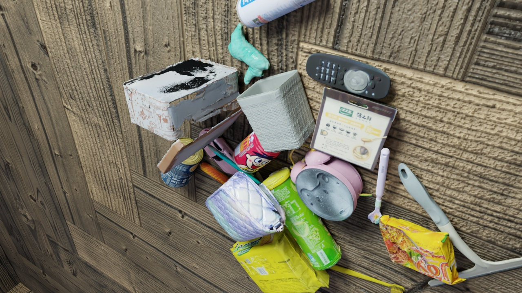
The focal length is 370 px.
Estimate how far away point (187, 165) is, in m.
0.852
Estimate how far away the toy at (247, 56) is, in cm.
66.6
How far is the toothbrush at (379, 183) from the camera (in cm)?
63.4
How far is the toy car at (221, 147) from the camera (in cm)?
82.5
